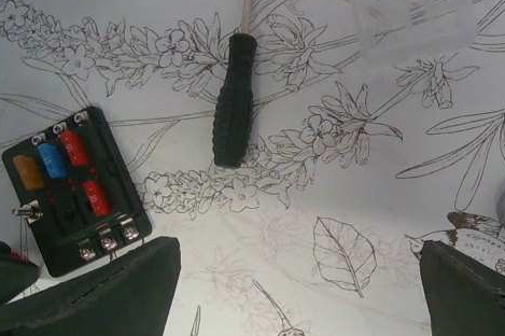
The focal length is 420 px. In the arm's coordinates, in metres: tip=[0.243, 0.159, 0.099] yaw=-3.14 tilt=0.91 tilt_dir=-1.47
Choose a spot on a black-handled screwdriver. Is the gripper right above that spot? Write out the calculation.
Black-handled screwdriver: at (235, 99)
Spot straight below the gripper: (316, 234)
Offset right in the picture ≈ -0.043 m
Offset up in the picture ≈ 0.074 m
Picture right, in the arm's axes = (cos(yaw), sin(yaw)) = (cos(-3.14), sin(-3.14)) = (-1.000, -0.002)
Picture up, in the arm's axes = (-sin(yaw), cos(yaw)) = (0.002, -1.000)
Move = offset right × picture right + offset up × picture up = -0.043 × (-1.000, -0.002) + 0.074 × (0.002, -1.000) = (0.043, -0.074) m
Target = tip + move = (0.243, 0.159) + (0.043, -0.074) = (0.286, 0.085) m
Distance to move = √(0.043² + (-0.074)²) = 0.086 m
Lined up (within 0.02 m)? 0.086 ≥ 0.02, so no
